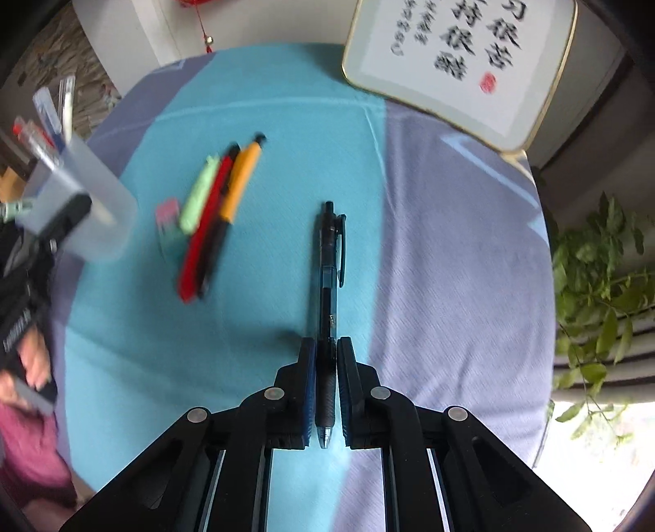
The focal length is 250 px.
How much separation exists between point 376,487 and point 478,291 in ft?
0.449

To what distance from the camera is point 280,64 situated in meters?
0.217

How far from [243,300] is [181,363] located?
2.27 inches

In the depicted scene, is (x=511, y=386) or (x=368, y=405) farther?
(x=511, y=386)

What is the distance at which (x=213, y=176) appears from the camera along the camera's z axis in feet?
0.507

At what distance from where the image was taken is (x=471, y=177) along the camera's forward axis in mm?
164

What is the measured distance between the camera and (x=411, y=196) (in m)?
0.159

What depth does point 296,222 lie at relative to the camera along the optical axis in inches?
6.10

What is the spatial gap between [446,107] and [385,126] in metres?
0.066

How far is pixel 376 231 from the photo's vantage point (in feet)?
0.499

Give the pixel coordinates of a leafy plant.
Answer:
(606, 286)

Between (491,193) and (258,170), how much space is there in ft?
0.592

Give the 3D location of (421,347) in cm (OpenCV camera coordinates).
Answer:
(5.4, 3.8, 13.2)

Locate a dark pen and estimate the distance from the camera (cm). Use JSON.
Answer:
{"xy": [327, 262], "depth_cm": 14.0}

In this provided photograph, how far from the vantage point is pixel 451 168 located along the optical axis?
0.166m

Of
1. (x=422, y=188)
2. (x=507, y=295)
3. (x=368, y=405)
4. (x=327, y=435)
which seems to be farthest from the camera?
(x=422, y=188)

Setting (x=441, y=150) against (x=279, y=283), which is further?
(x=441, y=150)

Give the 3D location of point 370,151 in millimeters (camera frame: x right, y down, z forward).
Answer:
(33, -96, 170)

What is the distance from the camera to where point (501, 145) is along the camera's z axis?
0.165 m
